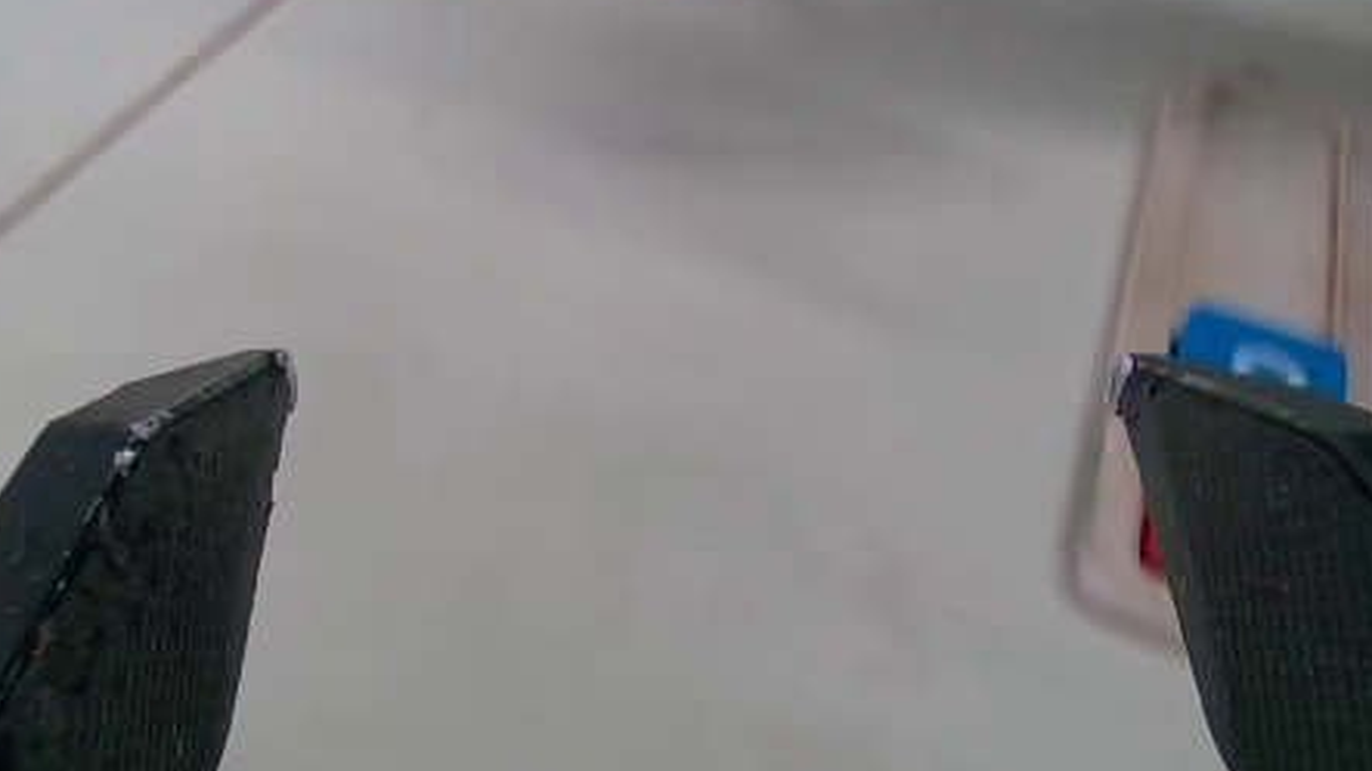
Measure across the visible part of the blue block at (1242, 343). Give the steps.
Actual span ≈ 3.1 cm
Opposite edges: (1185, 328), (1346, 372)
Span in the image = √((1346 - 1185)² + (372 - 328)²) = 167 px
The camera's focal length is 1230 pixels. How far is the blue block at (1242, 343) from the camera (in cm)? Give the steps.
Depth = focal length × actual span / span in the image = 1230 × 3.1 / 167 = 22.8 cm
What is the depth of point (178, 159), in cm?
27.0
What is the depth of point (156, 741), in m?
0.07
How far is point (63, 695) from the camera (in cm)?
6.2
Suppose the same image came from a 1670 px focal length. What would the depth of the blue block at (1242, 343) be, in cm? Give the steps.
Depth = focal length × actual span / span in the image = 1670 × 3.1 / 167 = 31.0 cm
